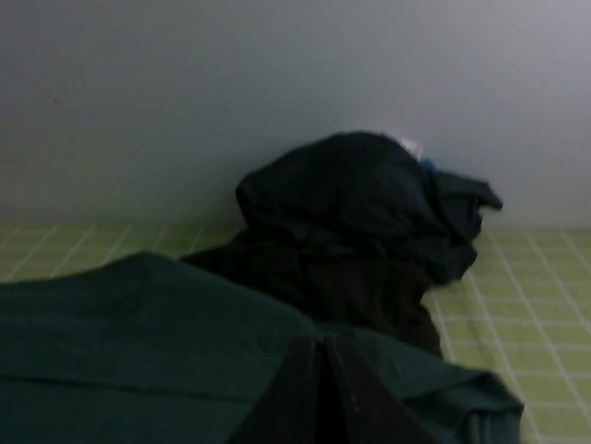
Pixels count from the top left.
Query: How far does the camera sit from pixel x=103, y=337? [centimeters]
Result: Approximately 54 centimeters.
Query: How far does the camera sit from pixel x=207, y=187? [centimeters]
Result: Approximately 73 centimeters.
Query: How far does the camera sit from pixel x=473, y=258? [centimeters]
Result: Approximately 62 centimeters.
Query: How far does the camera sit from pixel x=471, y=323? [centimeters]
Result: Approximately 56 centimeters.
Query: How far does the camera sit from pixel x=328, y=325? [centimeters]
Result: Approximately 52 centimeters.
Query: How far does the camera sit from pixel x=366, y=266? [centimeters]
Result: Approximately 55 centimeters.
